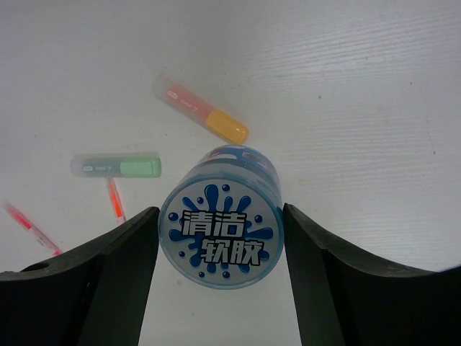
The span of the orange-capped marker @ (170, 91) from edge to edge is 2.4 centimeters.
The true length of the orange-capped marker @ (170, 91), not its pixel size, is 11.9 centimeters.
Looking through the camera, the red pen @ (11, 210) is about 40.0 centimeters away.
